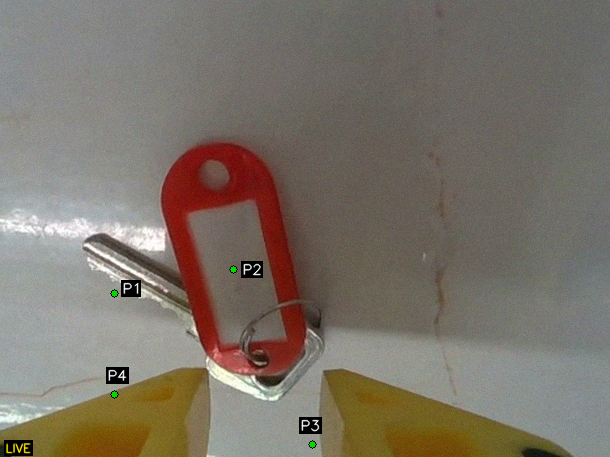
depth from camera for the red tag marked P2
10.3 cm.

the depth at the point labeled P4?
7.8 cm.

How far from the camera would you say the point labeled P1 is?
10.6 cm.

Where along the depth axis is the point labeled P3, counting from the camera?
12.4 cm.

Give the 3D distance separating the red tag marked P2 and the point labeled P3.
5.0 cm.

